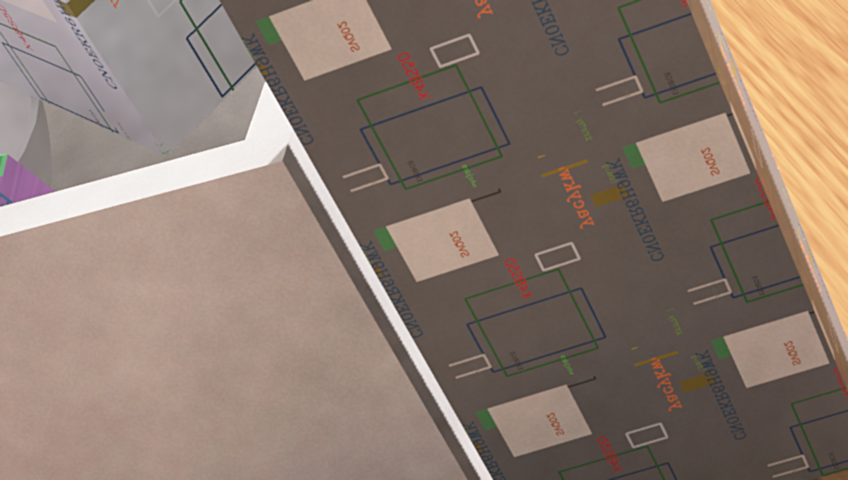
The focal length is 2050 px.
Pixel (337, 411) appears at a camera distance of 20 in.
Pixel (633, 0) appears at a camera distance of 16 in.
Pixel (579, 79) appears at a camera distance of 16 in.
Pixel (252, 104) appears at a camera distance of 28 in.
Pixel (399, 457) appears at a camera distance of 20 in.
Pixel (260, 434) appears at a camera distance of 20 in.
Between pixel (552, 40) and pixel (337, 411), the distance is 5 in.
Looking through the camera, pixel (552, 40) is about 16 in away.
